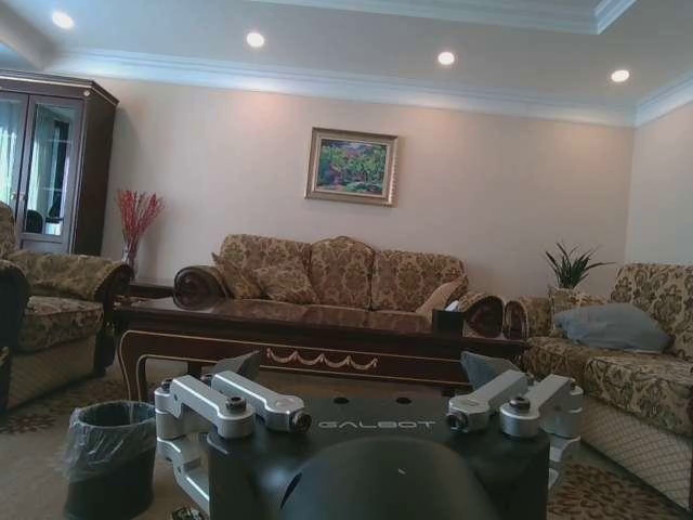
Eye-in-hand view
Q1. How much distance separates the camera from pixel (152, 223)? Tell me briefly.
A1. The camera is 383cm from pixel (152, 223).

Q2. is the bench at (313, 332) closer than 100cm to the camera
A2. no

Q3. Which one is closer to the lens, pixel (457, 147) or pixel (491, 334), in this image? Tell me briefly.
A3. Going with pixel (491, 334).

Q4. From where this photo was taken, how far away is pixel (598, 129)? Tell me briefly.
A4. Roughly 392cm from the viewpoint.

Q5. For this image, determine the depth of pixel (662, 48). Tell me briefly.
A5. It's about 303cm away.

